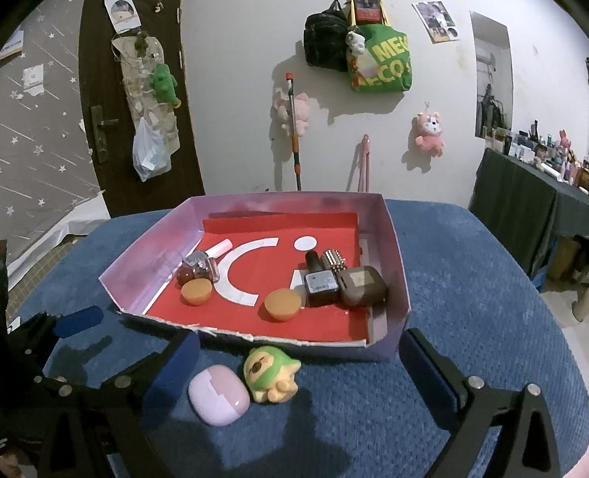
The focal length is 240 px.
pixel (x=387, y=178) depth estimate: 1346 mm.
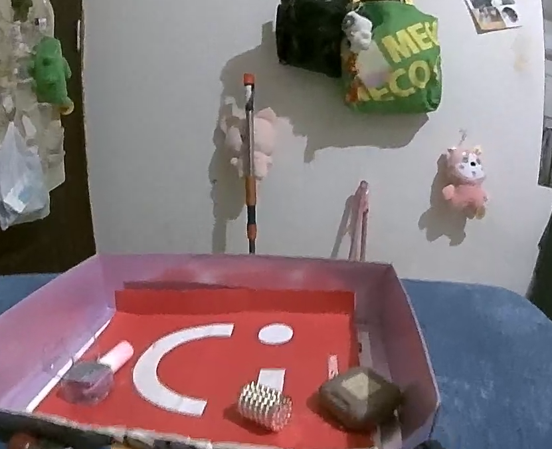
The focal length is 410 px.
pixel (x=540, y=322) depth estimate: 417 mm.
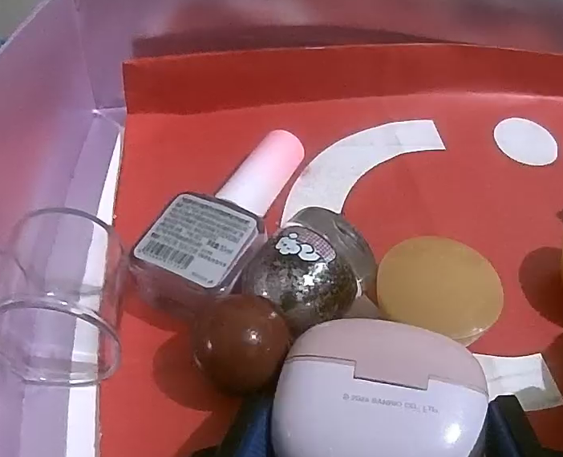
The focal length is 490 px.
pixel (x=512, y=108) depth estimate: 222 mm.
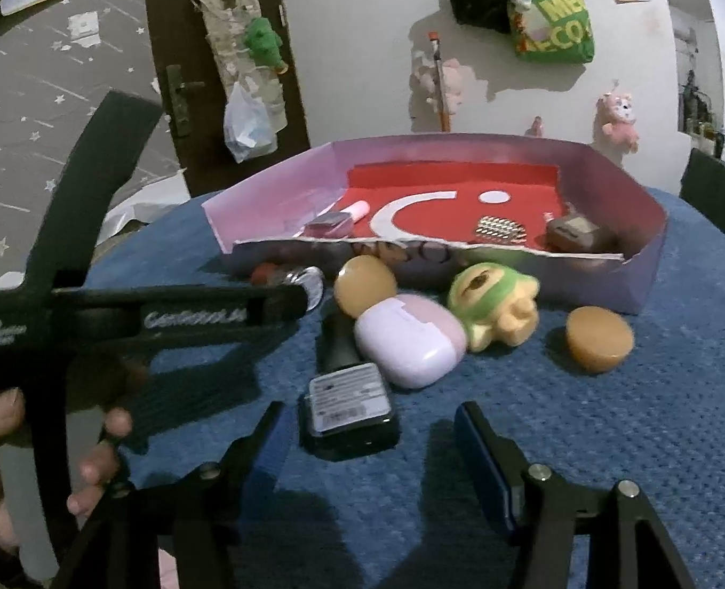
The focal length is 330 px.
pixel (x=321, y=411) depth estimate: 118 mm.
